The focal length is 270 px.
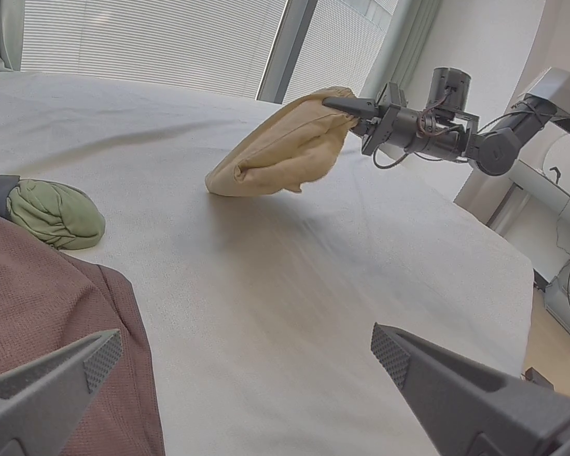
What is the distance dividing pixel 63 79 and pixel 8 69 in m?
0.252

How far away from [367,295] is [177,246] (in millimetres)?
292

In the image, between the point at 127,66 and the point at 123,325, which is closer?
the point at 123,325

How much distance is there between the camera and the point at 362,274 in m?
0.449

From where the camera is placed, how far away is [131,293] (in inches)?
9.89

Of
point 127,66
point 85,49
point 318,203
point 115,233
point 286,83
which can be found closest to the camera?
point 115,233

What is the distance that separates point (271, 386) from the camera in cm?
24.8

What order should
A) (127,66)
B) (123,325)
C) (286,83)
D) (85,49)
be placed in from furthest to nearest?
(286,83) > (127,66) > (85,49) > (123,325)

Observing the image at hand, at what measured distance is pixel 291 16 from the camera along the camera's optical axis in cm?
121.3

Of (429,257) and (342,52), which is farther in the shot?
(342,52)

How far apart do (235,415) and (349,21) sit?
189.9 cm

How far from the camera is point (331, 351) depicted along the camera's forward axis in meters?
0.308

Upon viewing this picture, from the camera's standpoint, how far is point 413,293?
18.10 inches

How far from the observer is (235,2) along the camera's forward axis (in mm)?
1045

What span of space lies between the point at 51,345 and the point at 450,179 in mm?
2252

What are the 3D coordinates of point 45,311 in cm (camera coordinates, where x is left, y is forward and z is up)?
(19.0, 16.2, -7.5)

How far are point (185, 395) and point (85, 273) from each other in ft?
0.509

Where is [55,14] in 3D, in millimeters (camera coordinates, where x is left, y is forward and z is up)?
(887, 611, 841)

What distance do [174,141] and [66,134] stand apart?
242 mm

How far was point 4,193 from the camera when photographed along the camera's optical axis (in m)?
0.204

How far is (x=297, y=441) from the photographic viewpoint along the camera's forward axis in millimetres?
213

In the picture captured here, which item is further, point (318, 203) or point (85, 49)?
point (85, 49)

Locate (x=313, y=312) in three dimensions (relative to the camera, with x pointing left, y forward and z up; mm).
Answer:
(-38, 347, -109)
